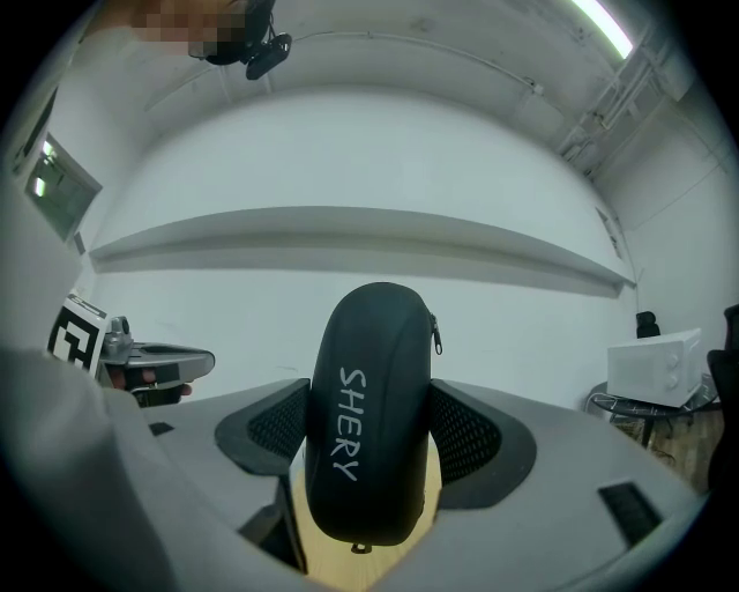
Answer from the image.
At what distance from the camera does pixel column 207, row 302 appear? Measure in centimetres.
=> roughly 56.0 centimetres
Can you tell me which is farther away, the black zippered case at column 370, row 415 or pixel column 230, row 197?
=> pixel column 230, row 197
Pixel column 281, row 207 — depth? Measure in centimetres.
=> roughly 49.6 centimetres
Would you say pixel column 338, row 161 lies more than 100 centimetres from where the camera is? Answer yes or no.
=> no
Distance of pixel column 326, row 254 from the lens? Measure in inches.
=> roughly 24.6 inches
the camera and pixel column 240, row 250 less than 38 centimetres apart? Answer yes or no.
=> no
